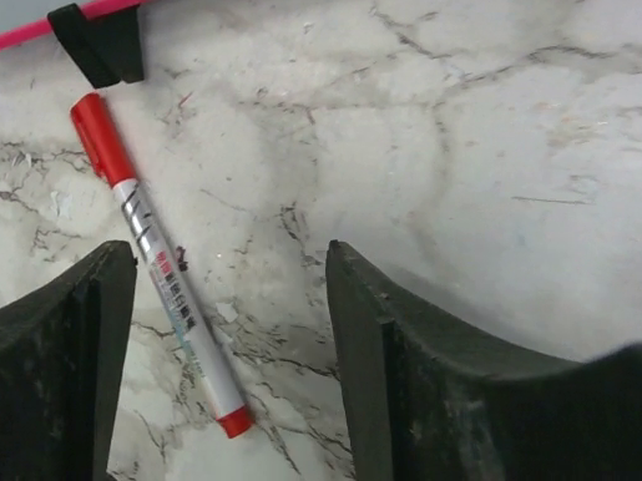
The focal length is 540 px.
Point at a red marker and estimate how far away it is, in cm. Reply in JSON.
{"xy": [89, 114], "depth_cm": 21.3}
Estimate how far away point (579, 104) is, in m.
0.145
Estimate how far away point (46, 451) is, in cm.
8.4
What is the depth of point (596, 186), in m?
0.142
